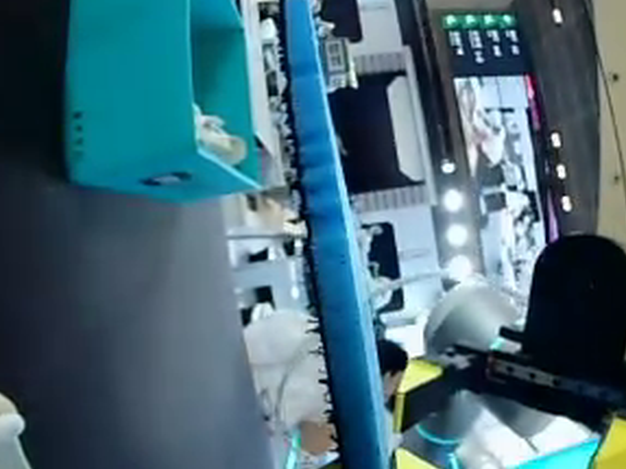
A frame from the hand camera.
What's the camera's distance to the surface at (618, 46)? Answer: In this image, the depth of the surface at (618, 46) is roughly 4.38 meters.
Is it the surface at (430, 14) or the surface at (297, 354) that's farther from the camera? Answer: From the camera's viewpoint, the farther of the surface at (430, 14) and the surface at (297, 354) is the surface at (430, 14).
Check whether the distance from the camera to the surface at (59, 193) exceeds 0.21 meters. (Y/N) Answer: Y.
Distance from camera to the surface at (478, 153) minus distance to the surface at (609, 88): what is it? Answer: Measured from the camera, the surface at (478, 153) sits behind the surface at (609, 88) by 1.78 meters.
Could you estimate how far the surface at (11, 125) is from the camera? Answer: Seen from the camera, the surface at (11, 125) lies at a depth of 0.32 meters.
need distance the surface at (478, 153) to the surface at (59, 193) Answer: A string stretched from the surface at (478, 153) to the surface at (59, 193) would measure 6.64 meters.
